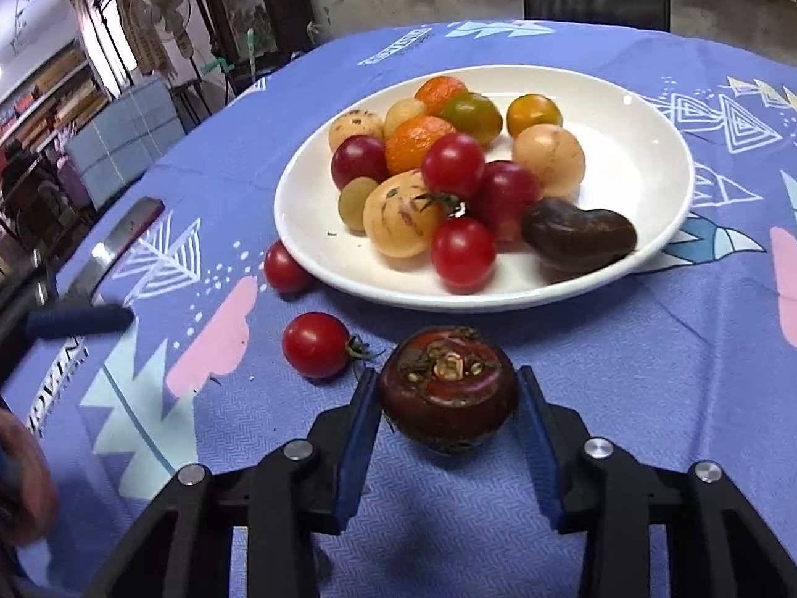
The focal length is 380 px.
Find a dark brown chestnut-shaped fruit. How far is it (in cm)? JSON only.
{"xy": [449, 385], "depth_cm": 10.4}
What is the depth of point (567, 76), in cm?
26.4
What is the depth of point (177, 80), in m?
1.976
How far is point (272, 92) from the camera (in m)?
0.460
